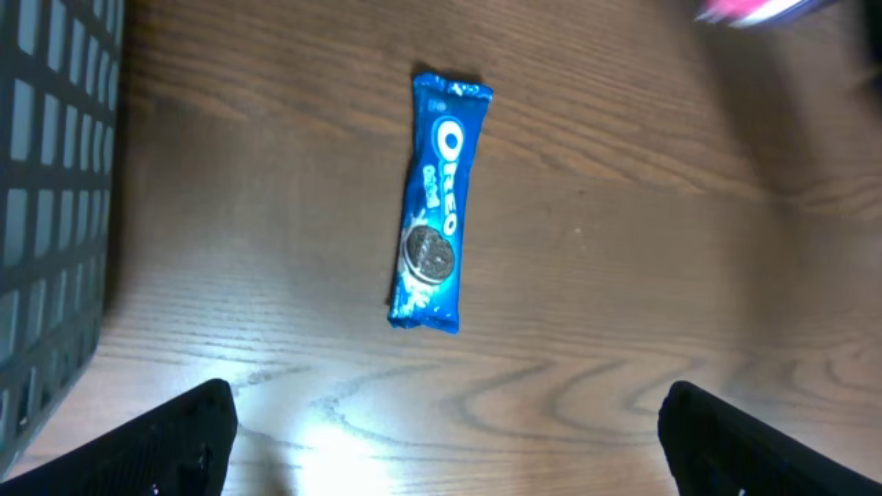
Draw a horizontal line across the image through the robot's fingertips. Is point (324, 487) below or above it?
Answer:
below
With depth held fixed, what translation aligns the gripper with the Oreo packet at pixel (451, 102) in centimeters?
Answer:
right: 0.5 centimeters, up: 2.2 centimeters
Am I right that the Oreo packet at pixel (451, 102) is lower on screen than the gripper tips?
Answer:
no
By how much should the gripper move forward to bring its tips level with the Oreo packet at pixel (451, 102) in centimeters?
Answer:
28.6 centimeters
